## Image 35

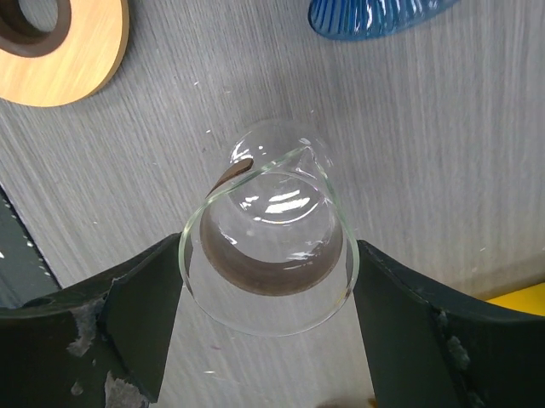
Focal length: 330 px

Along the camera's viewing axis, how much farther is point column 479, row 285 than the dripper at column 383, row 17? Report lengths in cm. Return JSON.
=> {"value_cm": 10.4}
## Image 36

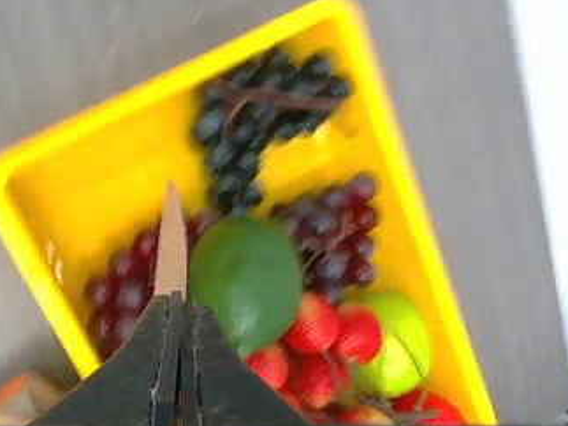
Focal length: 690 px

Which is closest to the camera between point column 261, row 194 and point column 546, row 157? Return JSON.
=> {"value": "point column 261, row 194"}
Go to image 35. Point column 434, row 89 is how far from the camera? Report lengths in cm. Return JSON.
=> {"value_cm": 24.1}
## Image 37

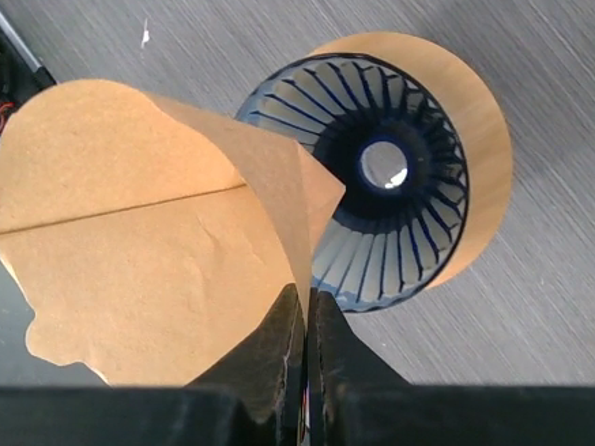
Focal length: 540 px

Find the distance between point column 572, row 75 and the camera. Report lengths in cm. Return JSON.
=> {"value_cm": 32.6}
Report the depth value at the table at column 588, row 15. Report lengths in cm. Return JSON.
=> {"value_cm": 31.6}
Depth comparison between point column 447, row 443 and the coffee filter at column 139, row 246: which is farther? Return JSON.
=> {"value": "coffee filter at column 139, row 246"}
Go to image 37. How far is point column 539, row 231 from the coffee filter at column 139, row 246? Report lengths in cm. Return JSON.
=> {"value_cm": 28.7}
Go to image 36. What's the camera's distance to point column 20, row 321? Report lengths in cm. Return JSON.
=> {"value_cm": 41.4}
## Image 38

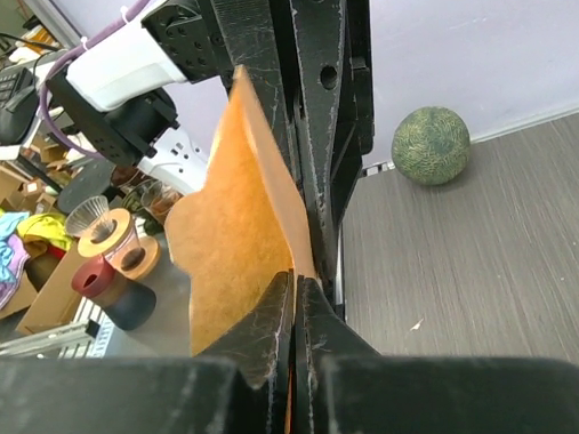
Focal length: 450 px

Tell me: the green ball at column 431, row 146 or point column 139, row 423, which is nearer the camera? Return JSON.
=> {"value": "point column 139, row 423"}
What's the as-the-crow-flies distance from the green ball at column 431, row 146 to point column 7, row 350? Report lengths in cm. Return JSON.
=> {"value_cm": 92.8}
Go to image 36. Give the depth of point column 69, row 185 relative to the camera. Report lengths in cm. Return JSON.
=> {"value_cm": 41.5}
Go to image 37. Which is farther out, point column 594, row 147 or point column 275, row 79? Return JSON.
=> {"value": "point column 594, row 147"}
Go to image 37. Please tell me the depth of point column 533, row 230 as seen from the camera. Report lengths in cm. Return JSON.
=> {"value_cm": 35.5}
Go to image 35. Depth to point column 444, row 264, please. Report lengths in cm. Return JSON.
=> {"value_cm": 30.2}
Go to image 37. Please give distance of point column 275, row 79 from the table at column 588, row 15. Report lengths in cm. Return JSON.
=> {"value_cm": 23.3}
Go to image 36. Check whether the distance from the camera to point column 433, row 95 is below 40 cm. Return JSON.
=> {"value": false}
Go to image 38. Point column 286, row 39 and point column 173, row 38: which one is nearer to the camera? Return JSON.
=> {"value": "point column 286, row 39"}
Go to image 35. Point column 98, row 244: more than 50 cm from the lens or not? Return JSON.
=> {"value": false}
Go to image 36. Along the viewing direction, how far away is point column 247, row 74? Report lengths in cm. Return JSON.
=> {"value_cm": 42.3}
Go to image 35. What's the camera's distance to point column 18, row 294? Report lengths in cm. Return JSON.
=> {"value_cm": 30.2}
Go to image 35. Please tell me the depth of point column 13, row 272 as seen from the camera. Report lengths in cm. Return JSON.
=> {"value_cm": 29.2}
